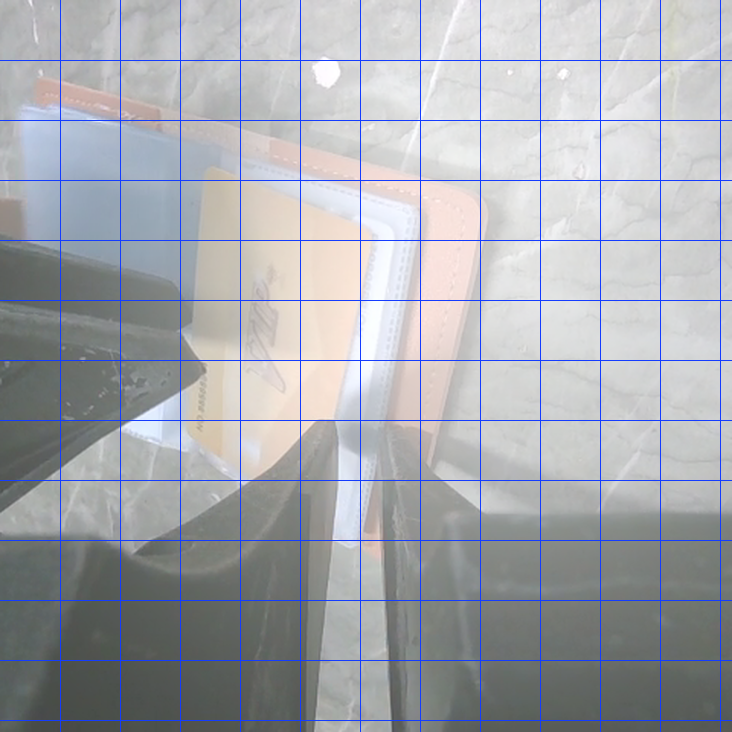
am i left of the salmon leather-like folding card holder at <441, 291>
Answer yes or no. Yes.
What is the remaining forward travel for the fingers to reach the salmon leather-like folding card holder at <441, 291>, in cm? Roughly 1.6 centimeters.
